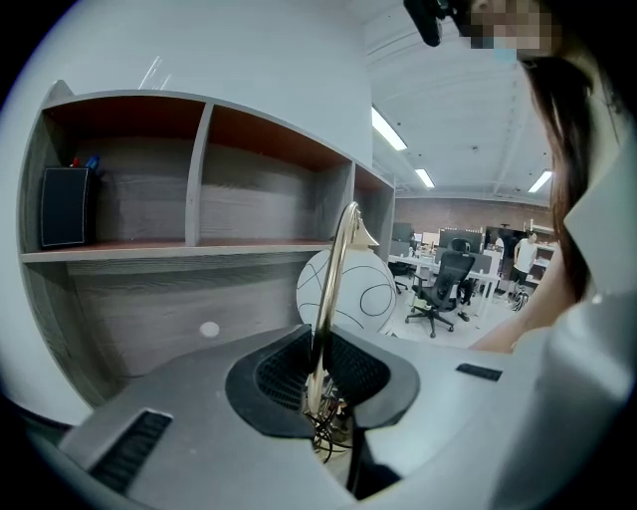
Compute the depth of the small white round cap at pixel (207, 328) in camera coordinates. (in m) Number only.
0.293
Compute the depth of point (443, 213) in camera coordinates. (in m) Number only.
3.637
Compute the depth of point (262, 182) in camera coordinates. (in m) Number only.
0.319
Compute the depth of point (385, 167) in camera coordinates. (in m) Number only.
3.160
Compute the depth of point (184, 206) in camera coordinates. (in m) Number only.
0.230
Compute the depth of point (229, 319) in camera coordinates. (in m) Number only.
0.326
